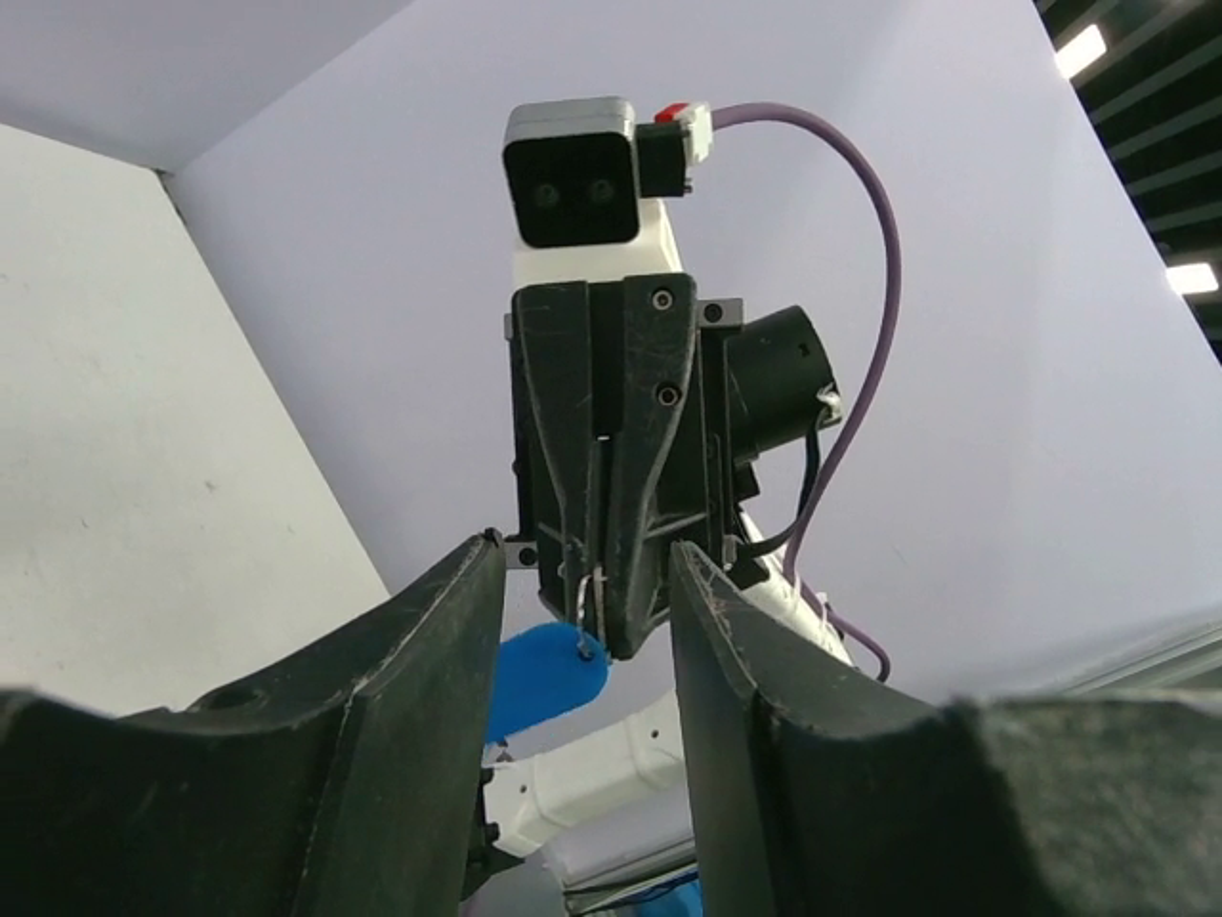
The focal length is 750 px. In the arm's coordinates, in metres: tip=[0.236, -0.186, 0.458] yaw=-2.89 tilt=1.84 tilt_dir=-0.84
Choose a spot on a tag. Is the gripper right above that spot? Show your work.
Tag: at (535, 684)
Spot straight below the gripper: left of the image
Offset right in the image ≈ 0.022 m
Offset up in the image ≈ 0.000 m
Image right, in the arm's axes = (cos(yaw), sin(yaw)) = (cos(-2.89), sin(-2.89)) = (-0.969, -0.249)
Image up, in the arm's axes = (-sin(yaw), cos(yaw)) = (0.249, -0.969)
Move = offset right * image right + offset up * image up = 0.022 * (-0.969, -0.249) + 0.000 * (0.249, -0.969) = (-0.021, -0.005) m
New position = tip + move = (0.236, -0.186) + (-0.021, -0.005) = (0.215, -0.191) m
Length of the move = sqrt((-0.021)^2 + (-0.005)^2) = 0.022 m
Lined up (within 0.02 m)? 0.022 >= 0.02, so no
